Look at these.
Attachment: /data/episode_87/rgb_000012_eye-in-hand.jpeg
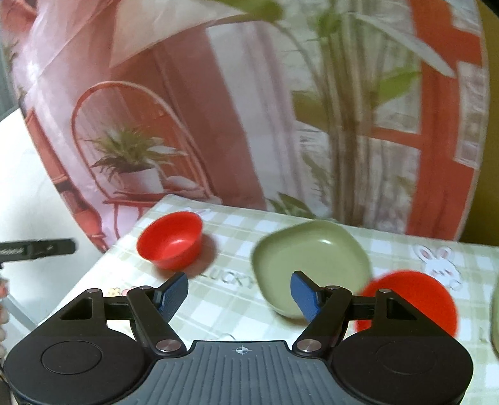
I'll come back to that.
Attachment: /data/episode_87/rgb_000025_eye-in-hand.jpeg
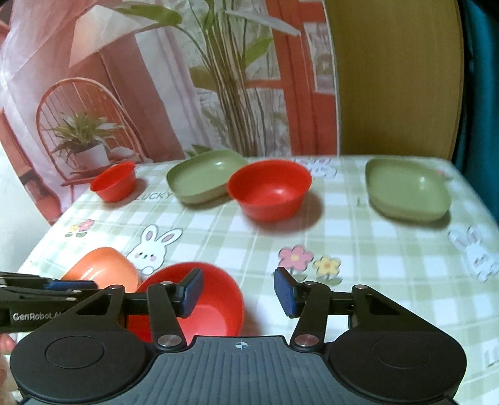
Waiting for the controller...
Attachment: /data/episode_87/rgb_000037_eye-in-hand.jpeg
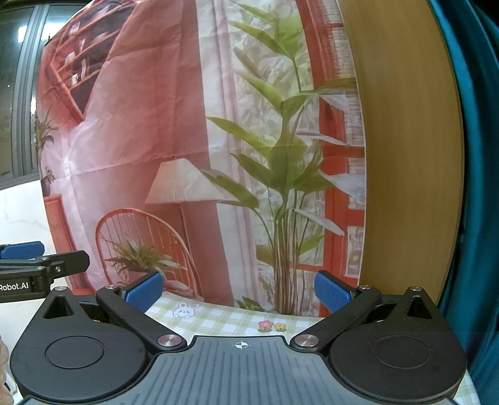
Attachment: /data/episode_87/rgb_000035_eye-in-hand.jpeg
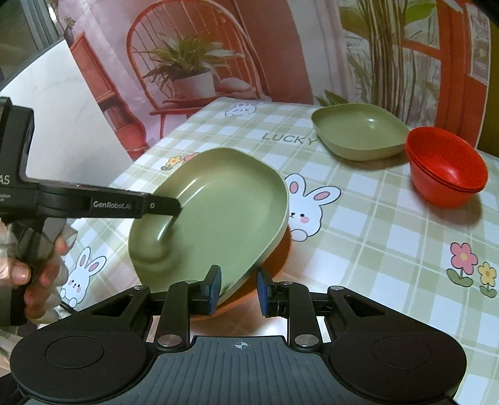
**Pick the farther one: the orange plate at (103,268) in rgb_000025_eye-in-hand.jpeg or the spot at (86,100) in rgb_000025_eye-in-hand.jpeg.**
Farther: the spot at (86,100) in rgb_000025_eye-in-hand.jpeg

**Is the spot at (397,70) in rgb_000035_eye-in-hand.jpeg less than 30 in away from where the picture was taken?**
Yes

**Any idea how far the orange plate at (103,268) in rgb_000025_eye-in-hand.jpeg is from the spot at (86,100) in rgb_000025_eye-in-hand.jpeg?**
About 19.4 in.

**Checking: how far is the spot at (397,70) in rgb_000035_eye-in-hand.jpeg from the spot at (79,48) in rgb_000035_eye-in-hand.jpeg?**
40.0 in or so.

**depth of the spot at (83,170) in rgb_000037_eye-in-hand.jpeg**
Approximately 28.5 in.

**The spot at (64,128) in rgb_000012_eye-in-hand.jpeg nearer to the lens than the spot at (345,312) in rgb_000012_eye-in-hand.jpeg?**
No

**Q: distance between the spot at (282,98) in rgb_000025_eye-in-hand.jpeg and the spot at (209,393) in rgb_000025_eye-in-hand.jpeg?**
I'd say 19.4 in.

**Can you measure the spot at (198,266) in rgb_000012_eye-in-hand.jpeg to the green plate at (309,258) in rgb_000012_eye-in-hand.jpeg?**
Roughly 6.9 in in a straight line.

